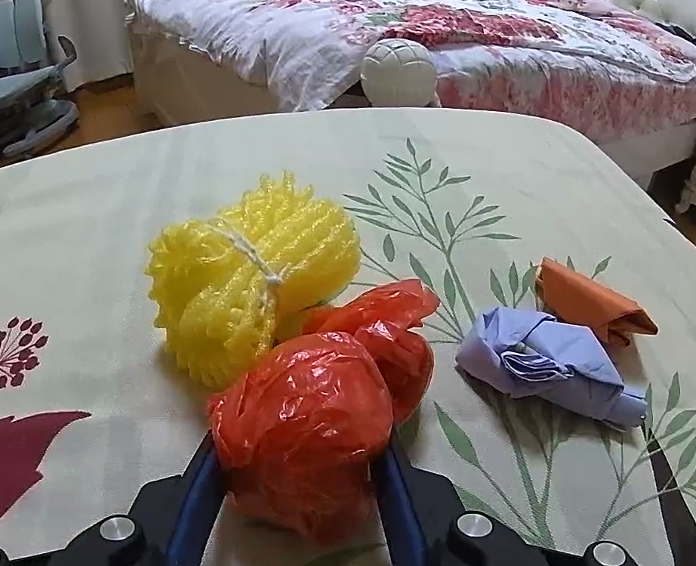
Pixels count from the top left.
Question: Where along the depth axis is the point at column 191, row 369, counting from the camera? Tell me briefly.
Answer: Approximately 14.1 cm.

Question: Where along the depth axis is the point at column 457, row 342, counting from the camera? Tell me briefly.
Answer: Approximately 17.1 cm.

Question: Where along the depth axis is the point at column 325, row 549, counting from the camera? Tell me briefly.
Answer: Approximately 11.2 cm.

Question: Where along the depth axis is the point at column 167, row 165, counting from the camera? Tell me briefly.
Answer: Approximately 27.1 cm.

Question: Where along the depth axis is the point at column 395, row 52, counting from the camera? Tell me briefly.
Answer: Approximately 49.3 cm.

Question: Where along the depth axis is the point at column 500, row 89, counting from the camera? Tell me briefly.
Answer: Approximately 65.5 cm.

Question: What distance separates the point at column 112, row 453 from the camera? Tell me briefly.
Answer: 12.8 cm.

